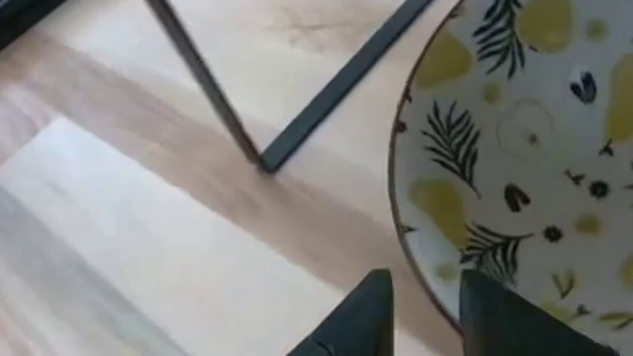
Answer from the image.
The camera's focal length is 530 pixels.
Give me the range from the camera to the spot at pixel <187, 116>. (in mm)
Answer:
253 millimetres
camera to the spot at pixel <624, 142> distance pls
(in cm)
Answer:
14.1 centimetres
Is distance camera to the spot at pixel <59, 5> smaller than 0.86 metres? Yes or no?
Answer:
yes
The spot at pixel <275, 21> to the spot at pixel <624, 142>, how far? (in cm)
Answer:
18.7 centimetres
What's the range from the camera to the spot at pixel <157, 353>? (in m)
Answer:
0.178 metres
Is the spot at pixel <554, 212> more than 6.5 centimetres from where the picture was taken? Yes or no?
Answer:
yes
